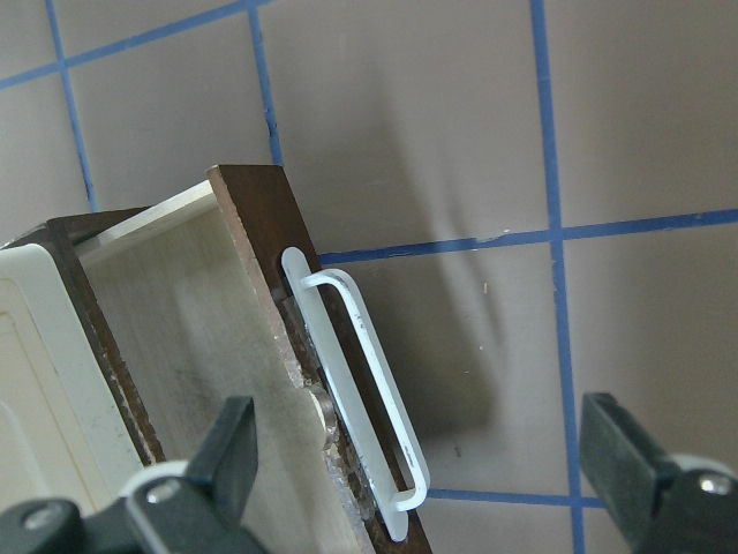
The real-world width of the handle near (393, 501) is close to four centimetres.
The overall length of the handle near (393, 501) works out to sixteen centimetres.
The distance from the camera to the handle near (393, 501) is thirty-five centimetres.
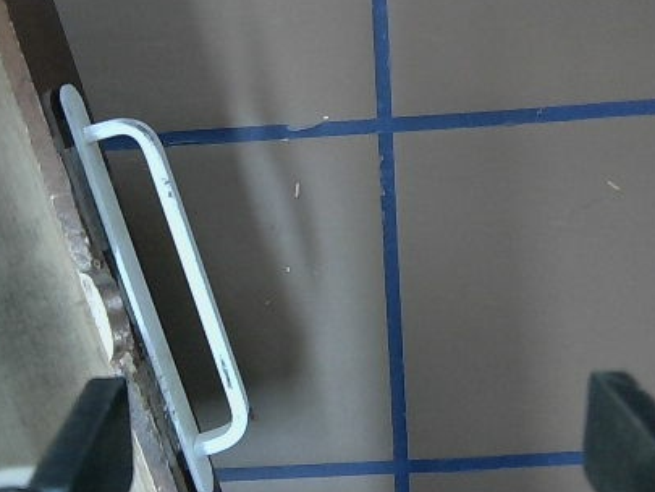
The distance from the camera to the handle is thirty-five centimetres.
